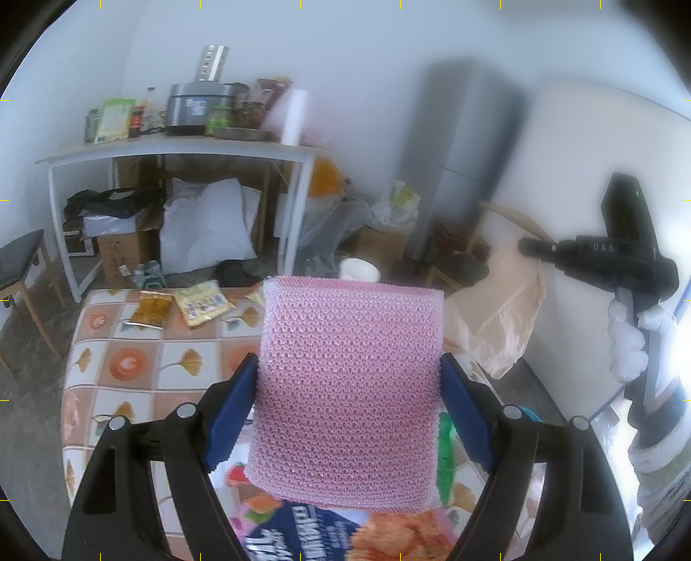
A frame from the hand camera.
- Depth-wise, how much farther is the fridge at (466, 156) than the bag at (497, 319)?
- About 123 centimeters
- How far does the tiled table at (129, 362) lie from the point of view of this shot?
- About 27 centimeters
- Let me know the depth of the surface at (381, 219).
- About 149 centimeters
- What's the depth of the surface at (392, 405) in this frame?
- About 10 centimeters
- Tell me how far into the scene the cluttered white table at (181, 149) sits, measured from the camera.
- About 60 centimeters
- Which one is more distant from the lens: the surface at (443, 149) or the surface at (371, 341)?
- The surface at (443, 149)
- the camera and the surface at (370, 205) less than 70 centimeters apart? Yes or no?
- No
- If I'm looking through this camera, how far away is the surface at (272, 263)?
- About 144 centimeters
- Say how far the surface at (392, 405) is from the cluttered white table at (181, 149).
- About 86 centimeters
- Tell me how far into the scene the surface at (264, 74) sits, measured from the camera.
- About 132 centimeters
